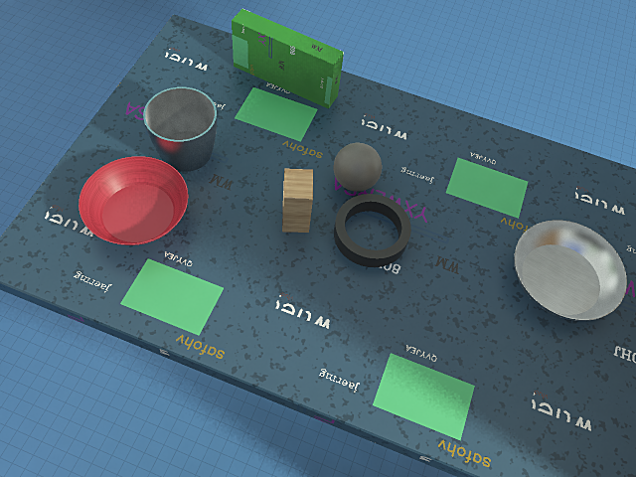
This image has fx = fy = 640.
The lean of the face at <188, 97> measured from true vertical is 4°.
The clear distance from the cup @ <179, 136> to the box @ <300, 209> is 115 millimeters.
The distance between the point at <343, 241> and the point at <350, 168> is 100 millimeters.
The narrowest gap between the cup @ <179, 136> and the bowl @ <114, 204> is 11 millimeters.
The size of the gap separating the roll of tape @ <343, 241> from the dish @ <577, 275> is 136 millimeters.
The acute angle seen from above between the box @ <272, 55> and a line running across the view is 28°.
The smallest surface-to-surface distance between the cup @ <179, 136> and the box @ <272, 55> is 131 millimeters.
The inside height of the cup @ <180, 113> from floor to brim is 76 millimeters.
